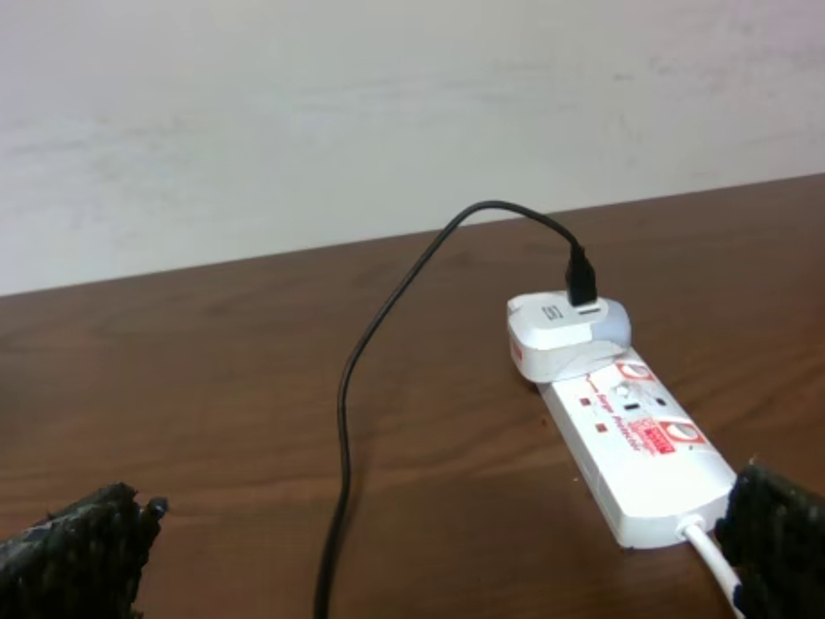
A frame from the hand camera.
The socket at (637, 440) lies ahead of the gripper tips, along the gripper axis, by seventeen centimetres.
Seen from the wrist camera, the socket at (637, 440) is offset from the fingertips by eleven centimetres to the right.
